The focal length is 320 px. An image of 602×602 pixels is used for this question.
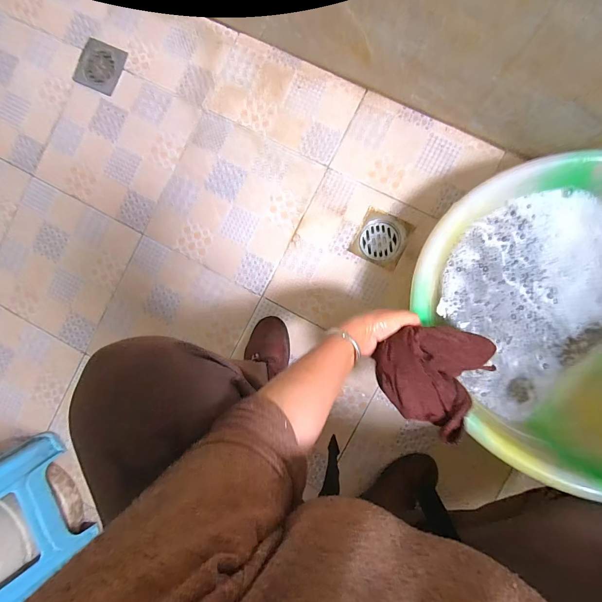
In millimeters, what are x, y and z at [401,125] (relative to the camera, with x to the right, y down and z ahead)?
(202, -351, 644)

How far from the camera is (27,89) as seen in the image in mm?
756

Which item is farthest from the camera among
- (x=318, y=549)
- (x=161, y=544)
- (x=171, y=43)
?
(x=171, y=43)

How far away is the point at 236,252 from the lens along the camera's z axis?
0.69 metres

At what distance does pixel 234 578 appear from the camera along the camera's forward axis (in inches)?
5.49

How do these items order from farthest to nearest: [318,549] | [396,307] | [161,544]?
[396,307] → [318,549] → [161,544]

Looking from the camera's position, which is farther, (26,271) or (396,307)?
(26,271)

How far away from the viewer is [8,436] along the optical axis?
77.5 cm

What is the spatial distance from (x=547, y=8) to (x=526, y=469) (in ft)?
1.81

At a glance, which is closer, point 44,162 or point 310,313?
point 310,313

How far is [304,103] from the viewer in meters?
0.67

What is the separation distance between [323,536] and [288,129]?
69.7 centimetres

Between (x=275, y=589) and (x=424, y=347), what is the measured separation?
1.143 feet

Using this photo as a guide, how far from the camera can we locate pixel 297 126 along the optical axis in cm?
67.2

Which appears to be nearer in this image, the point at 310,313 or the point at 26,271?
the point at 310,313

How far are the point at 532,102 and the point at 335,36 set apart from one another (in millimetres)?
343

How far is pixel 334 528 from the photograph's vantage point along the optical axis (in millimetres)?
198

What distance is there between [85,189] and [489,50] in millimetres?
805

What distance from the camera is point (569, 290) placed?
529mm

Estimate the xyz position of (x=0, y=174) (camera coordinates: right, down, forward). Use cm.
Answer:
(-70.1, -29.5, 75.3)

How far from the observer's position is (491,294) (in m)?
0.53

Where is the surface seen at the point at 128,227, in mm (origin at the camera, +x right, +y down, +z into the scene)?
(-381, -161, 710)

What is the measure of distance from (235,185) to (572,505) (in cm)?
75.9
